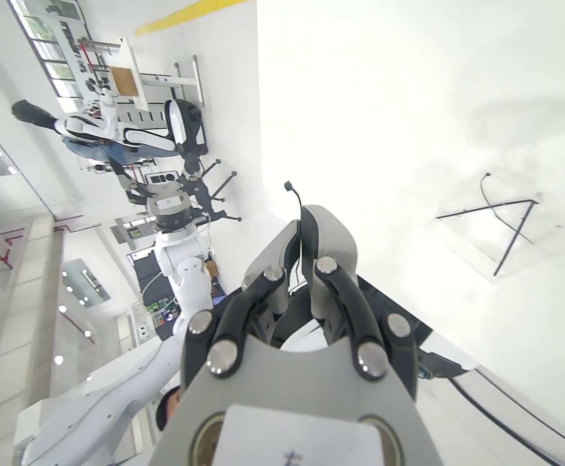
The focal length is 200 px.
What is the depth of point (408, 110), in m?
0.26
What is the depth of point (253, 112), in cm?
167.1
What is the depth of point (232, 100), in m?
1.84
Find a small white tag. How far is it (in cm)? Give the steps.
Location: (256, 436)
Edge pixels: (220, 435), (379, 435)
Apparent size = 379 - 220 = 159 px
Actual size: about 3.5 cm
Distance = focal length * actual size / apparent size = 200 * 3.5 / 159 = 4.4 cm
